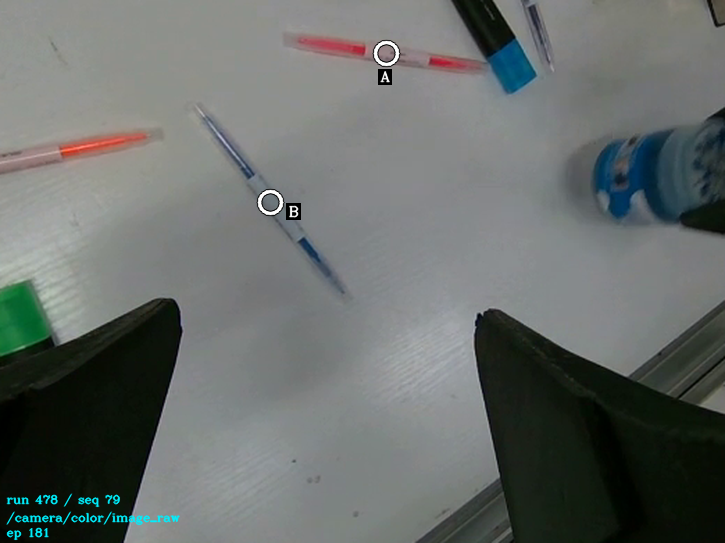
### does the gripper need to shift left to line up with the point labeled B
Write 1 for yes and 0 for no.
1

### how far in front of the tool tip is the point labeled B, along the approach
15.6 cm

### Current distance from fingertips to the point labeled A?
26.7 cm

